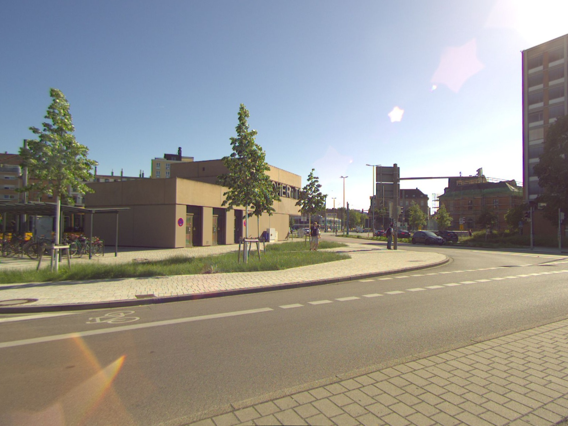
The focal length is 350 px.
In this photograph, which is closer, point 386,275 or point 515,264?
point 386,275

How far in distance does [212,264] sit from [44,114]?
23.2 ft

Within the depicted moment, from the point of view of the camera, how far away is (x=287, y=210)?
39814mm

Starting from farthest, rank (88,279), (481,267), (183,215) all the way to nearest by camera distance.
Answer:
(183,215) → (481,267) → (88,279)

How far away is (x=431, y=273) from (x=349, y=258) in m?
4.80

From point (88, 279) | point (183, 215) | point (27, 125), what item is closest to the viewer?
point (88, 279)

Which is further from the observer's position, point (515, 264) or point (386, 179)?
point (386, 179)

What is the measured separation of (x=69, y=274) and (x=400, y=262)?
11.2 meters

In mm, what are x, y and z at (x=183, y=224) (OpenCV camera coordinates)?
(-6908, 771, 23938)

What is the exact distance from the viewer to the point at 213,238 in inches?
1089

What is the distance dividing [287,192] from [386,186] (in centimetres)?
1536

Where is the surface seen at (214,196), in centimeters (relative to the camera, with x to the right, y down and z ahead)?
(-539, -124, 2731)

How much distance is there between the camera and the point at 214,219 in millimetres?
27692

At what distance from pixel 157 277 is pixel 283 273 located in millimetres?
3631

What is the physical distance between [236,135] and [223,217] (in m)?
15.5

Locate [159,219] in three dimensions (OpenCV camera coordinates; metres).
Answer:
(-8.44, 0.42, 23.68)

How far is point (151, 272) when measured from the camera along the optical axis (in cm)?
1106

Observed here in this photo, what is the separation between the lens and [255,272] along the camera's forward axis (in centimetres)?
1070

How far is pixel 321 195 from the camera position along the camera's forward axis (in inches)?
1052

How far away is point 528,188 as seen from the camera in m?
72.2

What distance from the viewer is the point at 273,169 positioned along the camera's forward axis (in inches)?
1445

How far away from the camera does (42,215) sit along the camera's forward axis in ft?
78.0

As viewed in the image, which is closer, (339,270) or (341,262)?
(339,270)
